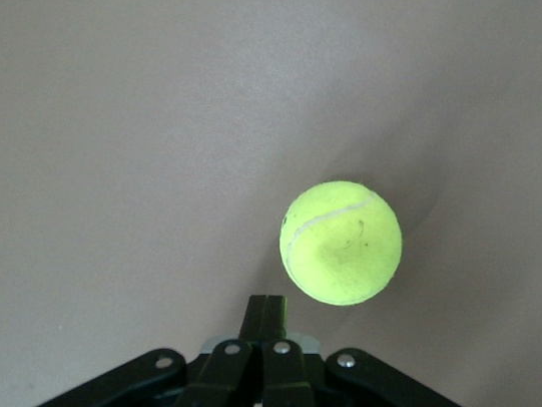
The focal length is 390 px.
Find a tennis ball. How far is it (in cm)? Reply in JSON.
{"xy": [340, 241], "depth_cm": 19.5}
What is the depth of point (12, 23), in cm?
23.9
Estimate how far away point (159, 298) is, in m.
0.251
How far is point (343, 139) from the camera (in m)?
0.241
